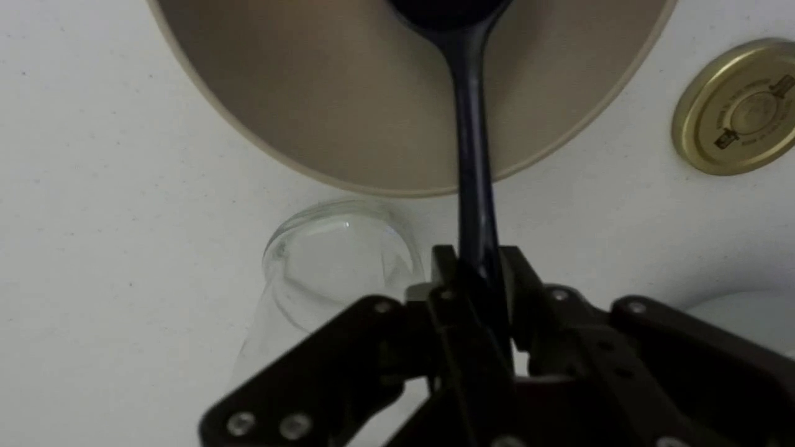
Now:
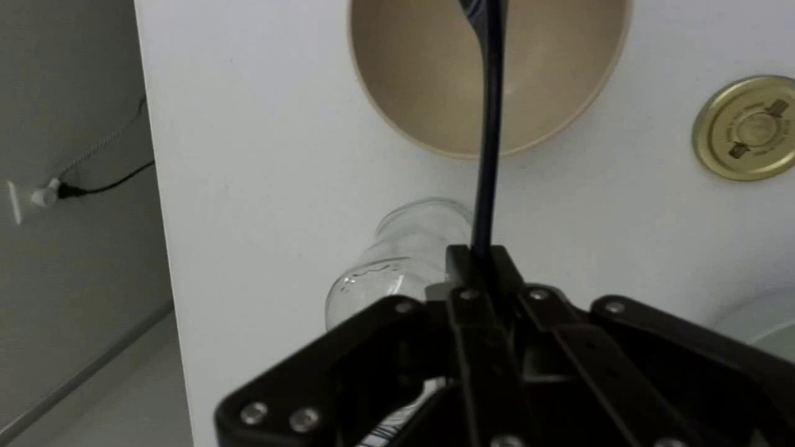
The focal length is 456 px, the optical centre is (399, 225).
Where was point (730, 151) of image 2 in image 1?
[717, 141]
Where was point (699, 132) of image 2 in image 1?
[684, 118]
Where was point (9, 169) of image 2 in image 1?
out of view
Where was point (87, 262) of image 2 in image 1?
out of view
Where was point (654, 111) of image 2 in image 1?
[633, 86]
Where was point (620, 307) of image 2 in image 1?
on the gripper
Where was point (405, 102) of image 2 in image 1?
[276, 93]
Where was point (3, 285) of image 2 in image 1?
out of view
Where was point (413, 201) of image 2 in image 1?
[301, 215]
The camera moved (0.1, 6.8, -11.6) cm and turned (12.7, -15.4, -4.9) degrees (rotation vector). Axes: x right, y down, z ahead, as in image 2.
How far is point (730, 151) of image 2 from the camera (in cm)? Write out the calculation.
Match in image 1: (717, 141)
Lens distortion: small
Without the rotation = (717, 141) rotated by (-12.7, 15.4, 4.9) degrees = (946, 275)
Disparity in x = 946 - 730 = 216 px
Pixels from centre = 946 - 399 = 547 px
Depth = (focal length * move right - pixels from centre * move ahead) / disparity = (456 * 0.1 - 547 * (-11.6)) / 216 = (45.6 - (-6345.2)) / 216 = 6390.8 / 216 = 29.6 cm
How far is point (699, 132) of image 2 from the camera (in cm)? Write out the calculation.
Match in image 1: (684, 118)
Lens distortion: small
Without the rotation = (684, 118) rotated by (-12.7, 15.4, 4.9) degrees = (890, 244)
Disparity in x = 890 - 699 = 191 px
Pixels from centre = 890 - 399 = 491 px
Depth = (focal length * move right - pixels from centre * move ahead) / disparity = (456 * 0.1 - 491 * (-11.6)) / 191 = (45.6 - (-5695.6)) / 191 = 5741.2 / 191 = 30.1 cm
